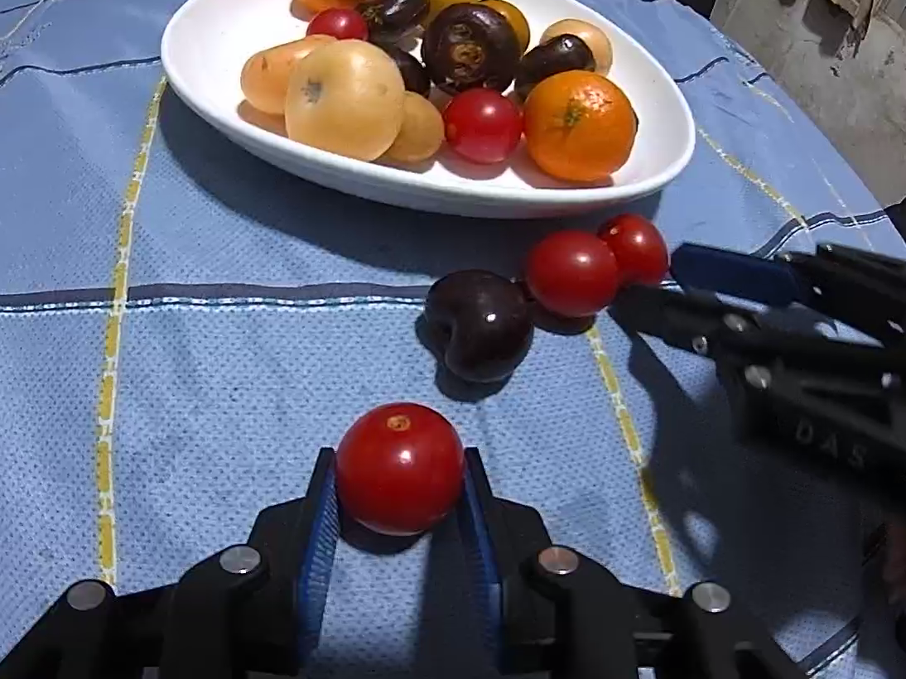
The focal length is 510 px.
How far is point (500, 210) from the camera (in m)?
0.15
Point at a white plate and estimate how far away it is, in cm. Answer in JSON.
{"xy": [236, 16], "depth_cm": 22.3}
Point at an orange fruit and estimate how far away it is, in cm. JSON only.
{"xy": [580, 124], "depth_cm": 16.3}
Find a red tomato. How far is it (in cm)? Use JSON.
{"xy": [402, 457], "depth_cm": 10.1}
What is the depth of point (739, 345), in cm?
11.4
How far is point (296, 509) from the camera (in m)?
0.10
